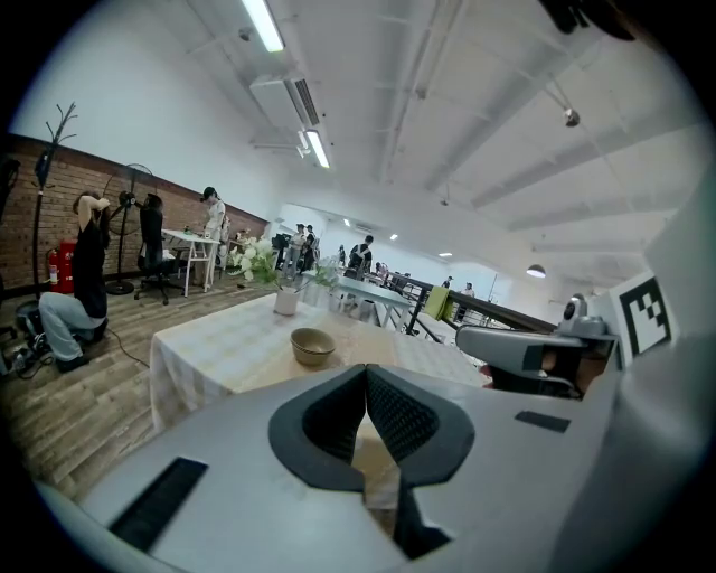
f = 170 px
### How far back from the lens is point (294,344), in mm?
368

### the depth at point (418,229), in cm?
429.5

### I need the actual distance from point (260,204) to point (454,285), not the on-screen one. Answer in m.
5.828

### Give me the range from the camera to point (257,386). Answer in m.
0.253

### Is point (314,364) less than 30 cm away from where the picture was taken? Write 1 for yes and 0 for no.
0

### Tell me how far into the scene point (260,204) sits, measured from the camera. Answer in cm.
343.6

